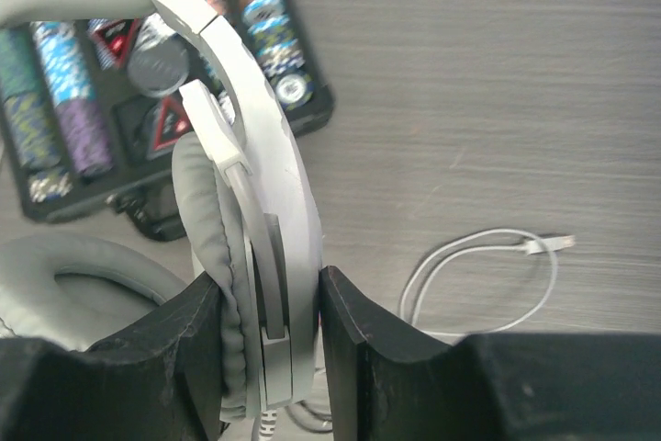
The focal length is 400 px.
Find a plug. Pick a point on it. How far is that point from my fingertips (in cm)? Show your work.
Where the fingertips would meet: at (275, 273), depth ≈ 14.9 cm
Plug: at (556, 243), depth ≈ 40.4 cm
Forward = object depth − fingertip depth = 40.4 − 14.9 = 25.5 cm
Right of the fingertips ≈ 28.4 cm
Down from the fingertips ≈ 0.0 cm
Straight-line distance = √(forward² + right² + down²) = √(25.5² + 28.4² + 0.0²) = 38.2 cm
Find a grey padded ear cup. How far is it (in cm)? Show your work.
Location: (211, 218)
Edges: (193, 134), (246, 396)
Apparent size = √((246 − 193)² + (396 − 134)²) = 267 px
Actual size ≈ 8.8 cm
Depth = focal length × actual size ÷ apparent size = 400 × 8.8 ÷ 267 = 13.2 cm
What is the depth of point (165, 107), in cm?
39.3
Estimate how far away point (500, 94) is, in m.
0.42
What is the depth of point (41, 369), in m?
0.04
